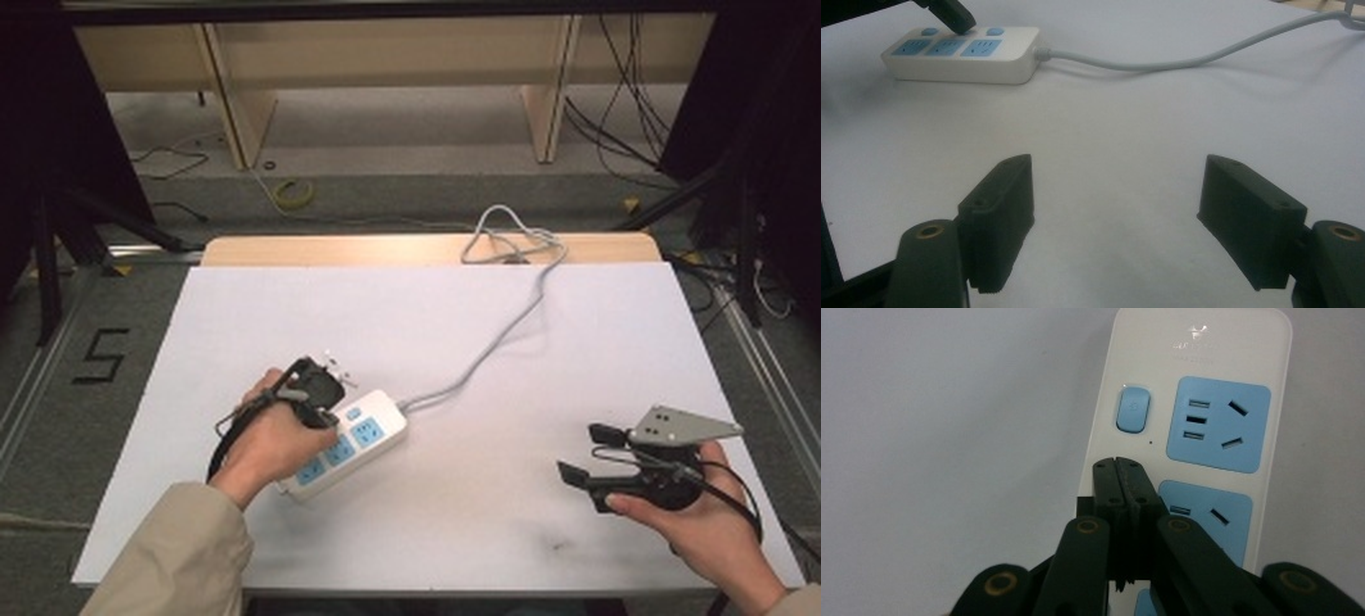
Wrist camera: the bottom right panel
width of the blue button at 1132,410 in scene = 1.2 cm.
the blue button at 1132,410 length estimate = 1.9 cm.
the blue button at 1132,410 observed depth = 11.7 cm.
